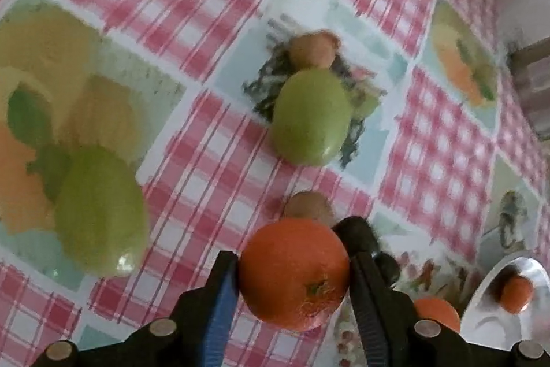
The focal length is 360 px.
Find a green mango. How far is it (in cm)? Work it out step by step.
Location: (311, 118)
Opposite edges: (299, 164), (323, 69)
Apparent size = √((323 − 299)² + (164 − 69)²) = 98 px
Real size ≈ 4.9 cm
Depth = focal length × real size / apparent size = 360 × 4.9 / 98 = 18.0 cm
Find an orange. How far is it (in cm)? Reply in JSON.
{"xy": [295, 262], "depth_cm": 10.6}
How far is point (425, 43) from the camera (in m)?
0.275
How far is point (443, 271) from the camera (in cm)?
23.9
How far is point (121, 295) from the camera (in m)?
0.139
